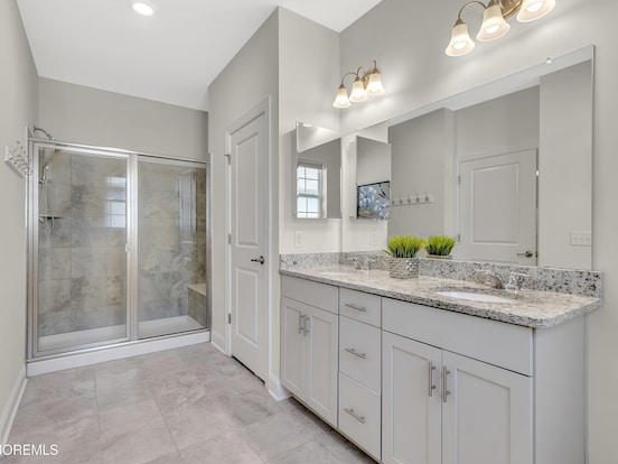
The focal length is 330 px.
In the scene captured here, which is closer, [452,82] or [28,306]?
[452,82]

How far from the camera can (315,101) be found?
8.07ft

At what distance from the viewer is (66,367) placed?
9.15 ft

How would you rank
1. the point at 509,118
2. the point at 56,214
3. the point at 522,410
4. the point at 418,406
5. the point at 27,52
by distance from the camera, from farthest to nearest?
the point at 56,214 > the point at 27,52 > the point at 509,118 > the point at 418,406 > the point at 522,410

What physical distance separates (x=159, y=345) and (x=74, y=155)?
2027mm

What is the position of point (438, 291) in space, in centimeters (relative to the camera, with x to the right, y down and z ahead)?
(61, 28, 155)

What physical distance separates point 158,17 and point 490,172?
2.47 metres

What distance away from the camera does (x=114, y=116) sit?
3479mm

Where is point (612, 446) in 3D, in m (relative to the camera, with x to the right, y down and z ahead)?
(1.15, 0.81, 1.24)

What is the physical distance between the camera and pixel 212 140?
3.48 metres

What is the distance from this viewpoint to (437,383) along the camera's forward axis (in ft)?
4.11

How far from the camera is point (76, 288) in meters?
3.30

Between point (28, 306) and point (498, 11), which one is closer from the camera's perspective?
point (498, 11)

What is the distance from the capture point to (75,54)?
2789 mm

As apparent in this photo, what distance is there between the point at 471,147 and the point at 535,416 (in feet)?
4.18

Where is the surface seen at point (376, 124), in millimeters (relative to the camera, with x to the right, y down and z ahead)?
(466, -737, 2256)

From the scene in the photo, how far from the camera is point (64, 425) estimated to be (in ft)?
6.45

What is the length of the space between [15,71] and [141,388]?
2356 mm

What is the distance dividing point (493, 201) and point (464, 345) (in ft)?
2.75

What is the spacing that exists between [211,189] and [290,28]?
1763 millimetres

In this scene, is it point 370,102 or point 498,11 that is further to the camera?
point 370,102

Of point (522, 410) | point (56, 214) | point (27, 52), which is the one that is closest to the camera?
point (522, 410)

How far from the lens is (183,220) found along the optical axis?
3.69 metres
